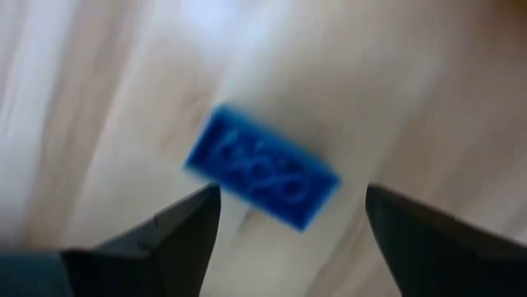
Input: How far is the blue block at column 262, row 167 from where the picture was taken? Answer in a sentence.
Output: Relative to the camera, the blue block at column 262, row 167 sits at a depth of 0.123 m.
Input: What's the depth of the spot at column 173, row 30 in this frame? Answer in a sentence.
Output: The distance from the camera to the spot at column 173, row 30 comes out to 0.118 m.
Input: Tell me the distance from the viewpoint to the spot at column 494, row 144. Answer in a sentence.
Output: From the viewpoint of this photo, the spot at column 494, row 144 is 0.133 m away.
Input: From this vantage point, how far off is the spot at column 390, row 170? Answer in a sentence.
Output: The camera sees the spot at column 390, row 170 at a depth of 0.139 m.
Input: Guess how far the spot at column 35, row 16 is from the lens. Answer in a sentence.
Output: Judging by eye, the spot at column 35, row 16 is 0.116 m from the camera.
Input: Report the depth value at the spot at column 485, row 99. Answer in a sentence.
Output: Measured from the camera, the spot at column 485, row 99 is 0.125 m away.
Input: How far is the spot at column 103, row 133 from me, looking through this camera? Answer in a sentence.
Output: The distance from the camera to the spot at column 103, row 133 is 0.135 m.
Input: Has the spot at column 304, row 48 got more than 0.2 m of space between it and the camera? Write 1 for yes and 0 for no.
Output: 0
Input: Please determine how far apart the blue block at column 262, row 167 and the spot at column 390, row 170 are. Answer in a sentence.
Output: The Euclidean distance from the blue block at column 262, row 167 to the spot at column 390, row 170 measures 0.069 m.
